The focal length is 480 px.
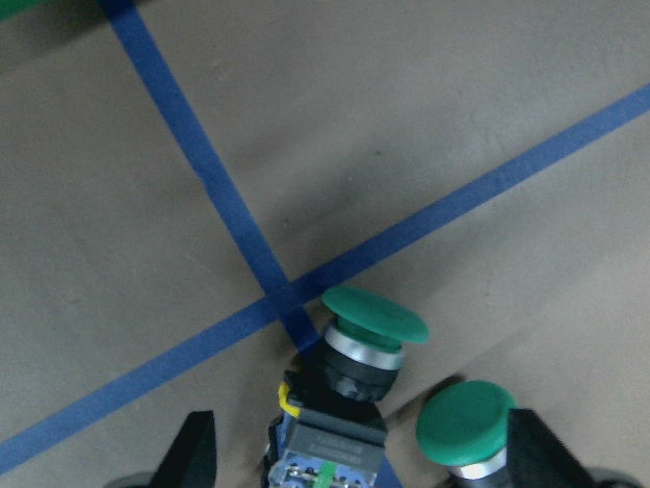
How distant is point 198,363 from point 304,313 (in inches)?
1.70

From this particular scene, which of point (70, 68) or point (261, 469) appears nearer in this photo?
point (70, 68)

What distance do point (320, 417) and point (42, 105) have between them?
0.453 feet

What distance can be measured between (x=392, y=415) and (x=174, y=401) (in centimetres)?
8.5

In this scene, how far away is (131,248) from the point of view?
6.73 inches

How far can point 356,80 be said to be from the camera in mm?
178

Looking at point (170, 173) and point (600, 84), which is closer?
point (170, 173)

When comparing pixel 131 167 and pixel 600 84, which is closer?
pixel 131 167

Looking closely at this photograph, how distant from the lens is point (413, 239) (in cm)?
18.9

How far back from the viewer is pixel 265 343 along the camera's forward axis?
183 mm

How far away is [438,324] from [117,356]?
123mm

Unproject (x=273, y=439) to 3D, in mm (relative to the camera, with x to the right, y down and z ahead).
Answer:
(-19, 70, 172)

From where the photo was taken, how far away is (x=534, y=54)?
0.190 metres

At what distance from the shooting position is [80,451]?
17.5 cm

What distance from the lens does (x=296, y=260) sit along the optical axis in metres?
0.182

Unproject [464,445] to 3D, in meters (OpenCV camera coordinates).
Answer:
(0.048, 0.069, 0.164)

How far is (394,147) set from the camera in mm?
184

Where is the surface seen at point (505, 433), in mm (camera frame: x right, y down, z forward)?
(62, 64, 163)

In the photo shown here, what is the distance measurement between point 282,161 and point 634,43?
0.155 meters

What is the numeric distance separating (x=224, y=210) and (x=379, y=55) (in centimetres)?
8.1

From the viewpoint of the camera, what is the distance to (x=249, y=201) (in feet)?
0.578
